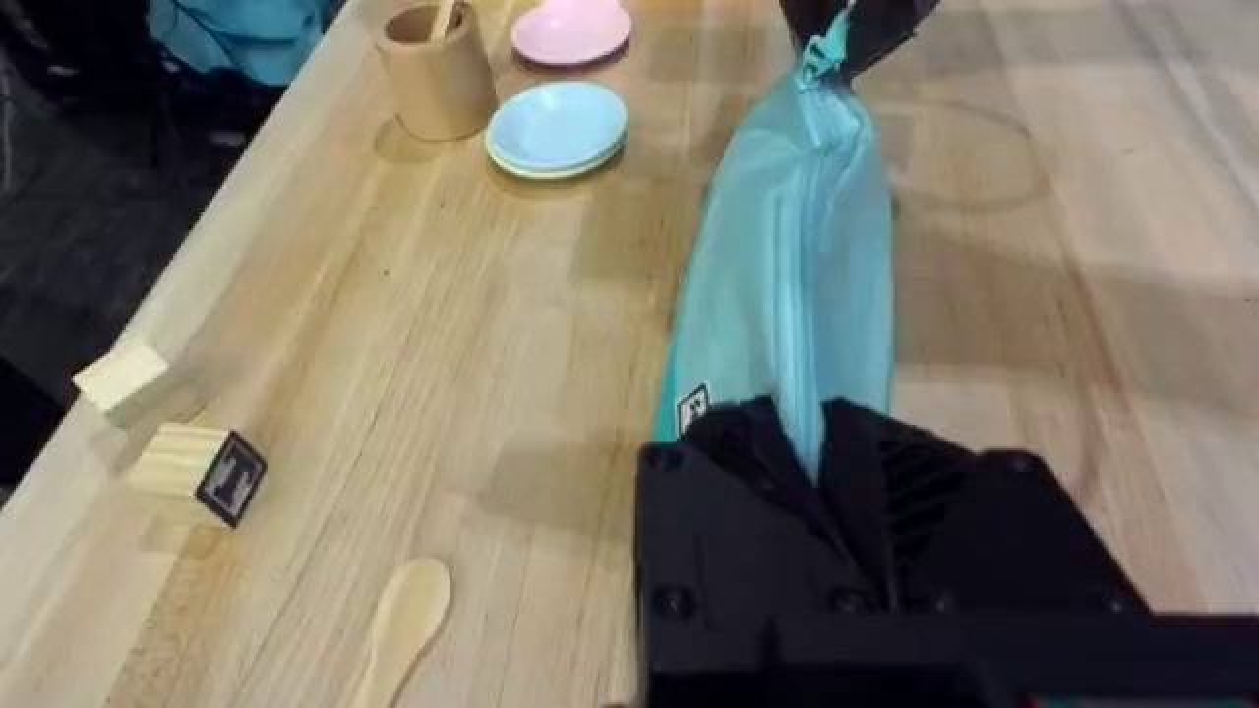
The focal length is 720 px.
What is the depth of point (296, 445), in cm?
30.1
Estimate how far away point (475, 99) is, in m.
0.415
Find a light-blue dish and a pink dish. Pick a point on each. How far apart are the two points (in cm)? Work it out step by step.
Light-blue dish: pixel (557, 128), depth ≈ 40.7 cm
Pink dish: pixel (573, 30), depth ≈ 47.6 cm
Offset across the image ≈ 8.8 cm
Depth offset = 47.6 − 40.7 = 6.9 cm
Distance = √(offset across the image² + depth offset²) = √(8.8² + 6.9²) = 11.2 cm
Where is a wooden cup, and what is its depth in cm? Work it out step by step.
Position in the image: (437, 73)
Edges: (390, 83), (487, 58)
Apparent size = √((487 − 390)² + (83 − 58)²) = 100 px
Actual size ≈ 5.6 cm
Distance from the camera = focal length × actual size ÷ apparent size = 720 × 5.6 ÷ 100 = 40.3 cm
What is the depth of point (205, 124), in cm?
195.6
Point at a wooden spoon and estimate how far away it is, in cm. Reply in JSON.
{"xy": [404, 620], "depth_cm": 25.0}
